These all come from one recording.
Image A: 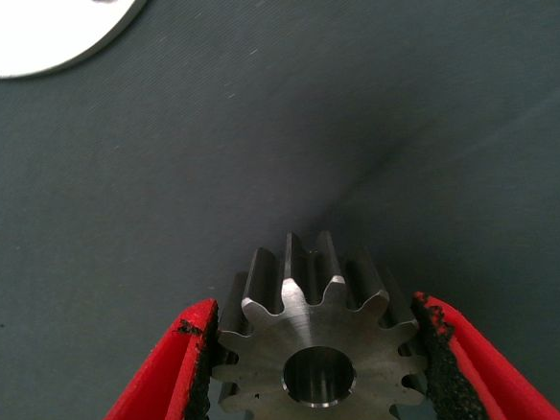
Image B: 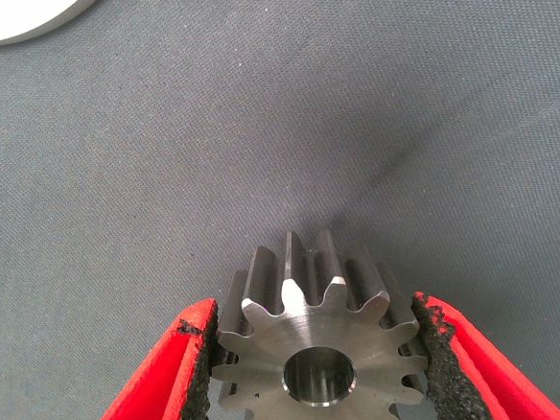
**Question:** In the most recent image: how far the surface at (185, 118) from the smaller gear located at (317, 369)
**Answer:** roughly 0.080 m

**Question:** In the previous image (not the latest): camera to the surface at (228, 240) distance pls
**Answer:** roughly 0.147 m

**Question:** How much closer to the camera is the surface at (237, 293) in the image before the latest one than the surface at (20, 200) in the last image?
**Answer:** 0.031 m

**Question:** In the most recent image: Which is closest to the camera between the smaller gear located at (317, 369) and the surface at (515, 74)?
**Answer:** the smaller gear located at (317, 369)

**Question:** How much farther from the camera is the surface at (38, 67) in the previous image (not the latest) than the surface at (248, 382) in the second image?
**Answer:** 0.039 m

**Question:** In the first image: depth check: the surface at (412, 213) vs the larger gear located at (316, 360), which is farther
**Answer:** the surface at (412, 213)

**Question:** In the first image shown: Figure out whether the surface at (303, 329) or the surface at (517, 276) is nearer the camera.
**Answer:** the surface at (303, 329)

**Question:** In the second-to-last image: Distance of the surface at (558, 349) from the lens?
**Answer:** roughly 0.163 m

